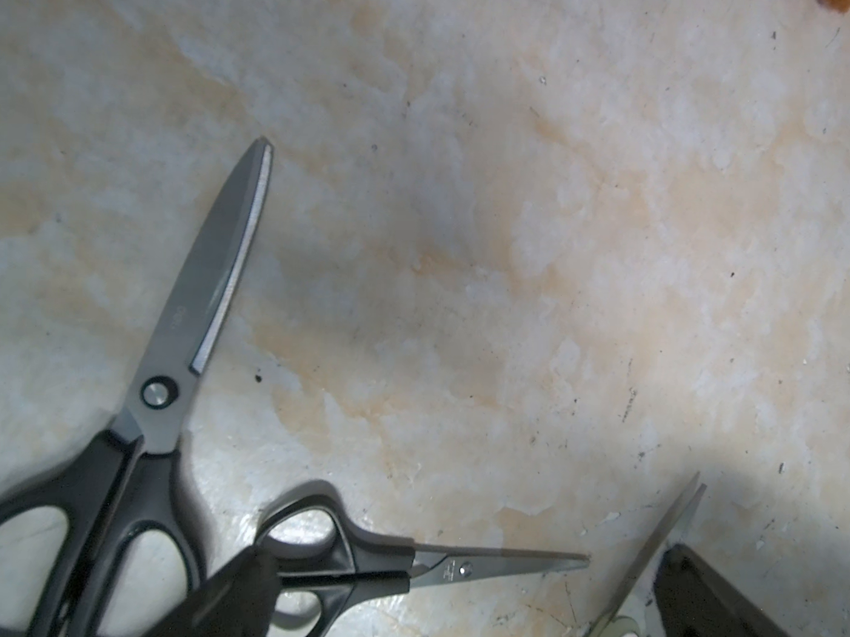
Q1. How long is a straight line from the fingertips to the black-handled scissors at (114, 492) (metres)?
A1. I'd put it at 0.115 m.

